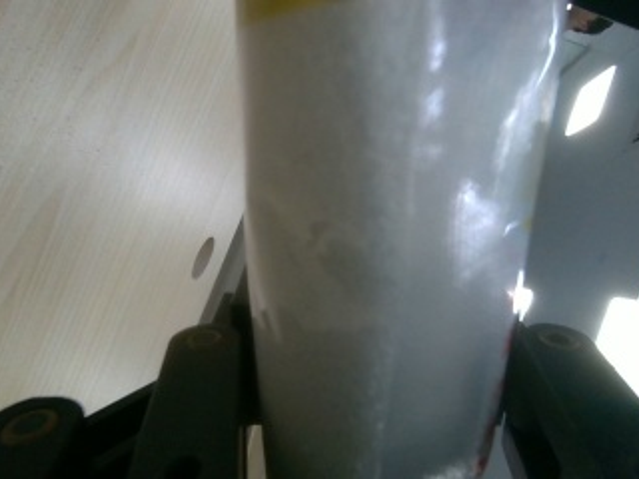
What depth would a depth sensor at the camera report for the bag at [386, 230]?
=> about 6.0 centimetres
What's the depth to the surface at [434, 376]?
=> about 6.6 centimetres
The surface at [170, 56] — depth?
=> about 27.0 centimetres
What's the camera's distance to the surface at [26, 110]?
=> about 17.6 centimetres
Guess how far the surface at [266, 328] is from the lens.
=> about 6.9 centimetres
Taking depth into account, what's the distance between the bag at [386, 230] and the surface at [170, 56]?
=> about 26.0 centimetres
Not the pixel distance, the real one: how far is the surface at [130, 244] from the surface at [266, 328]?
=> about 27.3 centimetres
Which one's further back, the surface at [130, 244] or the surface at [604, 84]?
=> the surface at [604, 84]
